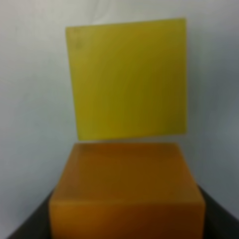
Input: Find the depth of the spot at pixel (202, 97). [cm]
Output: 15.2 cm
Input: Find the depth of the spot at pixel (11, 180). [cm]
Output: 15.8 cm
Input: Find the depth of the spot at pixel (49, 71). [cm]
Output: 14.8 cm
